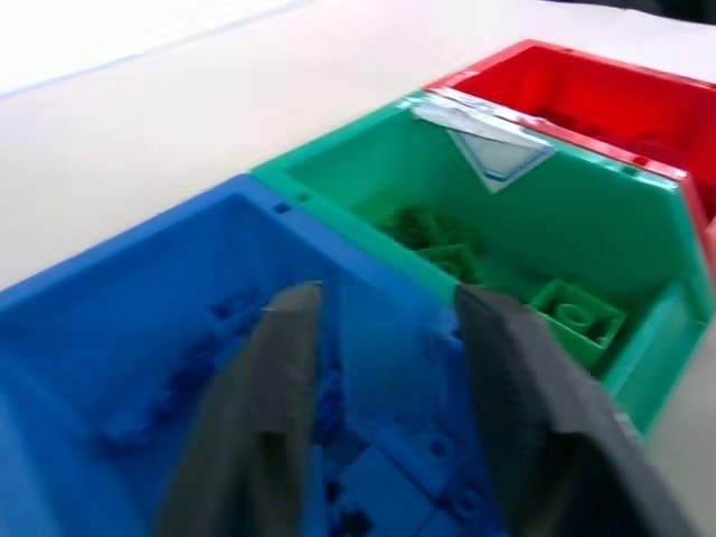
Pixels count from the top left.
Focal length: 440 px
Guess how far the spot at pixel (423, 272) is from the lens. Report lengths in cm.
14.9 cm.
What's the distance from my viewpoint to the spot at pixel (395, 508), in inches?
5.8 in.
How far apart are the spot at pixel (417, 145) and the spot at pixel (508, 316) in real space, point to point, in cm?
18.3 cm.
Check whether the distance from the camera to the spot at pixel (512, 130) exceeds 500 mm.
Nope.
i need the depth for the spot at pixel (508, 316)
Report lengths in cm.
7.9 cm.
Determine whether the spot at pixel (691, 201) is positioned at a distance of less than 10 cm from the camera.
Nope.
